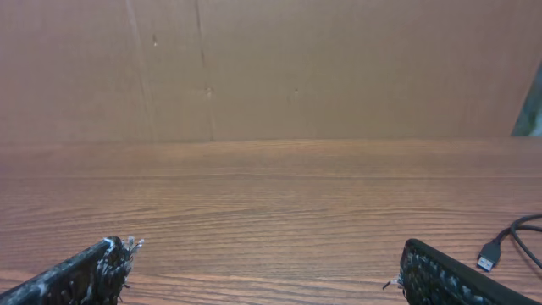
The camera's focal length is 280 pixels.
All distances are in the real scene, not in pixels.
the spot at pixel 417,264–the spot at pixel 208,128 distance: 594 mm
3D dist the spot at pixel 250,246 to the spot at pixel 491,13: 598 mm
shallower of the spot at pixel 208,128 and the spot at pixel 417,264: The spot at pixel 417,264
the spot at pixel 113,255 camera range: 86 mm
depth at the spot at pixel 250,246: 344 mm
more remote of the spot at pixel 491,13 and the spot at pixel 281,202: The spot at pixel 491,13
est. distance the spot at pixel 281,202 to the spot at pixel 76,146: 547 mm
